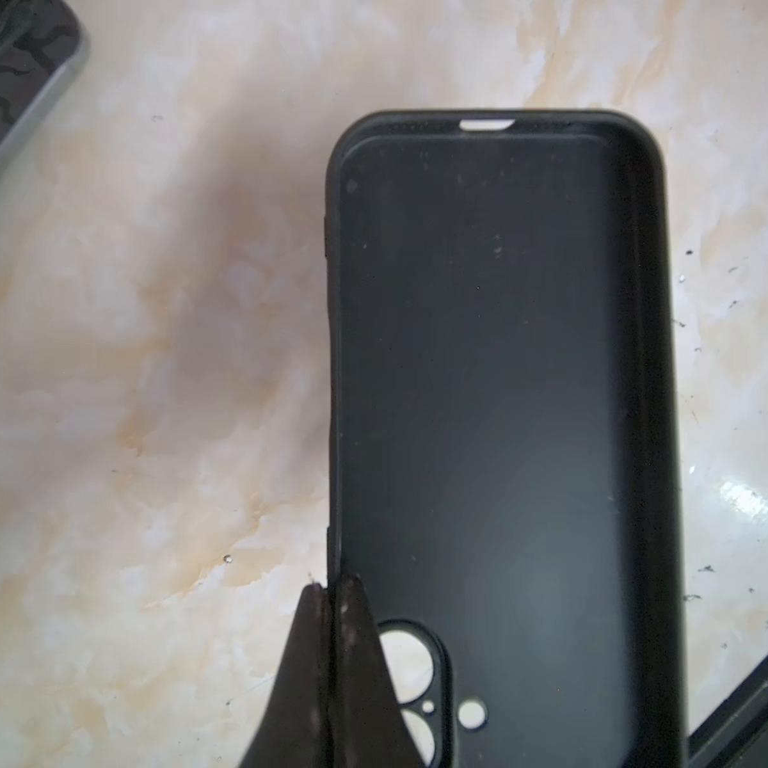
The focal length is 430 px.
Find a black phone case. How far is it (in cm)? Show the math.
Pixel: (506, 481)
Edges: (331, 446), (675, 435)
Apparent size = √((675 − 331)² + (446 − 435)²) = 344 px
Physical size ≈ 7.9 cm
Distance from the camera = focal length × physical size / apparent size = 430 × 7.9 / 344 = 9.9 cm
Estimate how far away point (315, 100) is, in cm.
16.1
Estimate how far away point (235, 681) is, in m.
0.19
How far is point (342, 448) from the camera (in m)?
0.10
